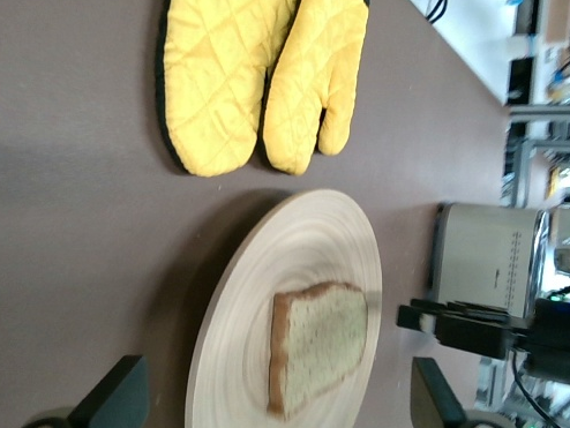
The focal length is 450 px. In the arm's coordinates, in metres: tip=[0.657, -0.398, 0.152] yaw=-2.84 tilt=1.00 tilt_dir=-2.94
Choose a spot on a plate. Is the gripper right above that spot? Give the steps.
Plate: pixel (280, 267)
Going straight down, the gripper lands at: (54, 304)
Error right in the image ≈ 0.175 m
Error up in the image ≈ -0.019 m (measured in the arm's xy plane; from this camera angle, the point appears above the landing spot)
Image right, in the arm's axes = (cos(yaw), sin(yaw)) = (cos(-2.84), sin(-2.84)) = (-0.955, -0.297)
Image up, in the arm's axes = (-sin(yaw), cos(yaw)) = (0.297, -0.955)
Move = error right * image right + error up * image up = 0.175 * (-0.955, -0.297) + (-0.019) * (0.297, -0.955) = (-0.173, -0.034) m
New position = tip + move = (0.657, -0.398) + (-0.173, -0.034) = (0.484, -0.432) m
Length of the move = sqrt((-0.173)^2 + (-0.034)^2) = 0.176 m
Lined up (within 0.02 m)? 0.176 >= 0.02, so no
